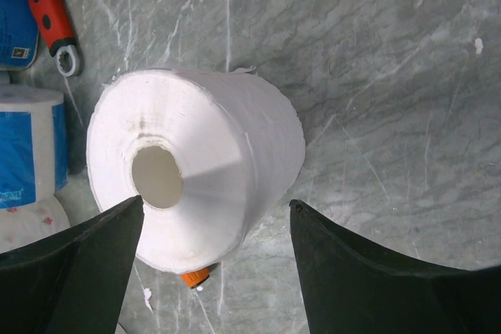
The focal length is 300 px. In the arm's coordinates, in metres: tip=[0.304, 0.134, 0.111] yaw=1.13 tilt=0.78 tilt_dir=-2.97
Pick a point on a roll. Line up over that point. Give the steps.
Roll: at (197, 140)
Going straight down, the gripper lands at: (214, 203)
Error right in the picture ≈ -0.008 m
Error up in the picture ≈ 0.031 m
Picture right, in the arm's axes = (cos(yaw), sin(yaw)) = (cos(1.13), sin(1.13)) = (0.427, 0.904)
Picture up, in the arm's axes = (-sin(yaw), cos(yaw)) = (-0.904, 0.427)
Move = error right * picture right + error up * picture up = -0.008 * (0.427, 0.904) + 0.031 * (-0.904, 0.427) = (-0.031, 0.006) m
Goal = tip + move = (0.304, 0.134) + (-0.031, 0.006) = (0.273, 0.140) m
Length of the move = sqrt((-0.031)^2 + 0.006^2) = 0.032 m
Already lined up (within 0.02 m)? 0.032 >= 0.02, so no
